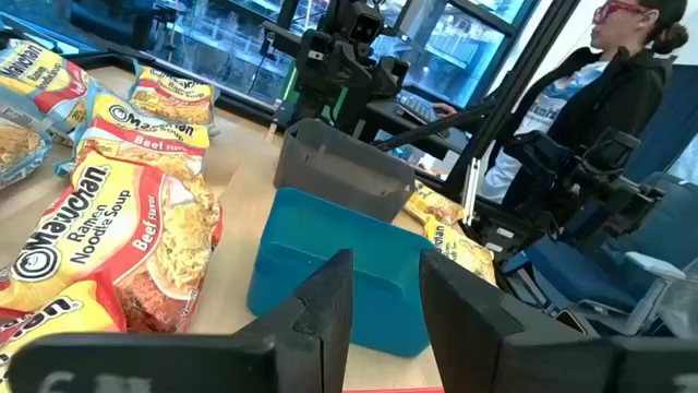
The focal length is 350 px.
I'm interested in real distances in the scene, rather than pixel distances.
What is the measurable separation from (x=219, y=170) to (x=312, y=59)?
0.206 metres

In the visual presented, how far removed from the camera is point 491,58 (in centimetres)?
324.5

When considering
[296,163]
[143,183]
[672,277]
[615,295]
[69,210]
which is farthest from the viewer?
[615,295]

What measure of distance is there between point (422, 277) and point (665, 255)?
2094 mm

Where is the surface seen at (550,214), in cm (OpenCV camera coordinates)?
(48.2, 3.6, 85.5)

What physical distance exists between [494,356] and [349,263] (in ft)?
0.140

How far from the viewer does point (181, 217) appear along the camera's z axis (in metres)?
0.273

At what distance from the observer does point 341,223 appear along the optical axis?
38.8 cm

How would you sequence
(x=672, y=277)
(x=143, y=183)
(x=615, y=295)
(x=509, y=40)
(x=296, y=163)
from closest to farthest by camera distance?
(x=143, y=183)
(x=296, y=163)
(x=672, y=277)
(x=615, y=295)
(x=509, y=40)

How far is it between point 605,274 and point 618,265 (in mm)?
91

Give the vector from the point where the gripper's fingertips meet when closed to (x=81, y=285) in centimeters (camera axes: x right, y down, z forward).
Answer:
(-16.2, 2.9, 8.6)

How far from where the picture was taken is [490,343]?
0.062 m

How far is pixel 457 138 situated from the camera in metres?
1.048

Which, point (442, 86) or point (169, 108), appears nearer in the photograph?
point (169, 108)

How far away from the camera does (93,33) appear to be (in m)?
2.334

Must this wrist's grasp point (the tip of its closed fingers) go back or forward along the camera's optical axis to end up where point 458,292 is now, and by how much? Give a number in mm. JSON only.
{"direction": "back", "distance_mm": 34}

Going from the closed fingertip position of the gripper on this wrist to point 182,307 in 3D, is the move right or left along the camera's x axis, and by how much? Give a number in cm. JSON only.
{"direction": "left", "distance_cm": 12.6}

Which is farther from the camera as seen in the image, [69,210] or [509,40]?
[509,40]

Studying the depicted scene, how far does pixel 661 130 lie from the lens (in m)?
1.800

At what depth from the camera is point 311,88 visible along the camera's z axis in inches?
26.92

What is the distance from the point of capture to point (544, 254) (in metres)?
1.844

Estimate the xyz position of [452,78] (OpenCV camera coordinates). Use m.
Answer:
(0.950, -1.161, 3.356)

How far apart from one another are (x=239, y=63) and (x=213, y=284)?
3118mm

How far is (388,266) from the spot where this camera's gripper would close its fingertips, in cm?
28.5

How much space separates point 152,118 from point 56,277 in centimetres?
24.4

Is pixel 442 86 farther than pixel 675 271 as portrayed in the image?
Yes

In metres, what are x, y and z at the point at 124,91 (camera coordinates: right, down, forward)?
(-0.366, -0.175, 0.562)
